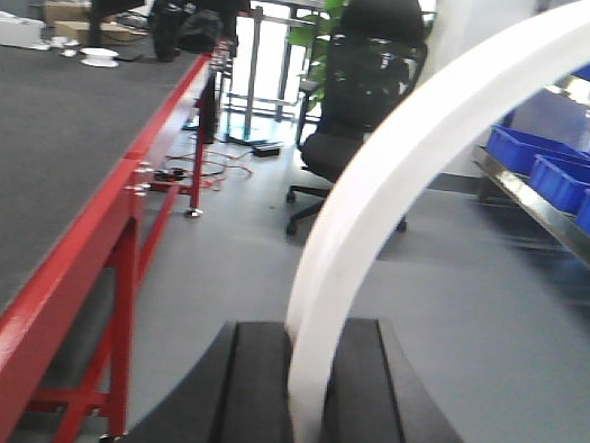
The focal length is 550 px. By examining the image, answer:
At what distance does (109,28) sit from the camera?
6.481ft

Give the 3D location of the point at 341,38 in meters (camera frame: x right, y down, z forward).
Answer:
(0.210, -0.836, 2.506)

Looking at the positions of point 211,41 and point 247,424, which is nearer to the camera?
point 247,424

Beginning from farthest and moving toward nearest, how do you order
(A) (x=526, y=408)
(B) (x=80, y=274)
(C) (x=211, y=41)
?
1. (C) (x=211, y=41)
2. (A) (x=526, y=408)
3. (B) (x=80, y=274)

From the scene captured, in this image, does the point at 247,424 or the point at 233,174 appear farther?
the point at 233,174

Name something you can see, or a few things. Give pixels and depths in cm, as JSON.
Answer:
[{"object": "white PVC pipe", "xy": [421, 134], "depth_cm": 8.3}]

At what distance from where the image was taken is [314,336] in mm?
88

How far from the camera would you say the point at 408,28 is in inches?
97.37

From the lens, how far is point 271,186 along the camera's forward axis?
9.465 feet

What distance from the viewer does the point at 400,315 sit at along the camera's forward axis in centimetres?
203.3

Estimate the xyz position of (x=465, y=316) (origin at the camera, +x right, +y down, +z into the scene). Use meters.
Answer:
(0.635, 0.353, 2.086)

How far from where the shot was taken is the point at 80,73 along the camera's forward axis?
1589mm

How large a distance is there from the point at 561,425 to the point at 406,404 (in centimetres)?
183.3

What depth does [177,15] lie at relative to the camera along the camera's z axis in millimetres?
1800

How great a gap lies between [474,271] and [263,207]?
0.999m

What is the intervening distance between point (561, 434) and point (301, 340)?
180.7cm

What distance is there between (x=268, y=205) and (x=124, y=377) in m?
1.478

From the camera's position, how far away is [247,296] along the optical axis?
199.1cm
